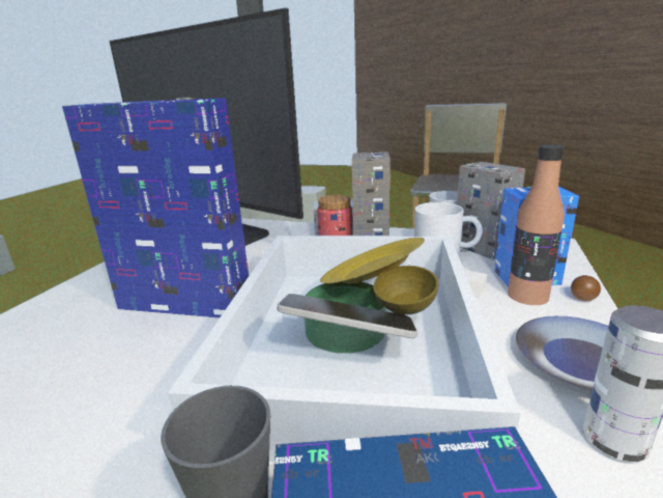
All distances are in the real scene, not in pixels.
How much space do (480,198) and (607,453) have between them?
1.601 feet

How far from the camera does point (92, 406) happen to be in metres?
0.463

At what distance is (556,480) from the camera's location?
0.354 metres

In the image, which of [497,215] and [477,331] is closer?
[477,331]

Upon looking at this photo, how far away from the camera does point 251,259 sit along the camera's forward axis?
2.721 feet

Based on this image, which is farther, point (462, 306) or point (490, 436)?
point (462, 306)

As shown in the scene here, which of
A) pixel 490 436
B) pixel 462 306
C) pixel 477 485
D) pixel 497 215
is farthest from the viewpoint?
pixel 497 215

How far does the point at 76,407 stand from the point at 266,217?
150.7cm

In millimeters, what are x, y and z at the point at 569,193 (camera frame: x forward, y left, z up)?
(634, -366, 85)

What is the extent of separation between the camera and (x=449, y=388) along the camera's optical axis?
0.460 metres

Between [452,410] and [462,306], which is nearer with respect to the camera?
[452,410]

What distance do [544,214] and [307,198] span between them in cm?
133.9

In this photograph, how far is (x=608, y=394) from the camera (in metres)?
0.357

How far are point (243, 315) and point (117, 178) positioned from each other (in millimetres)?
264

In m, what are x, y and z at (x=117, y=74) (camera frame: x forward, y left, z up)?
(0.979, 0.509, 0.415)

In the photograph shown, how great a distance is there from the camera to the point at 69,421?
44.2 centimetres

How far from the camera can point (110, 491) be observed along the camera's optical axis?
36.3 cm

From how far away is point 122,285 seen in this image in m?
0.643

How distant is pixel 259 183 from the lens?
0.804 m

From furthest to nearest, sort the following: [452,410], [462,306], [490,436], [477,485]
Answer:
1. [462,306]
2. [452,410]
3. [490,436]
4. [477,485]

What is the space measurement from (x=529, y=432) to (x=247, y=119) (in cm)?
65.8

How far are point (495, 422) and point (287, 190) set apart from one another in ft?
1.775

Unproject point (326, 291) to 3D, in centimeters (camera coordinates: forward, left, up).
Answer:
(59.0, 0.7, -6.0)
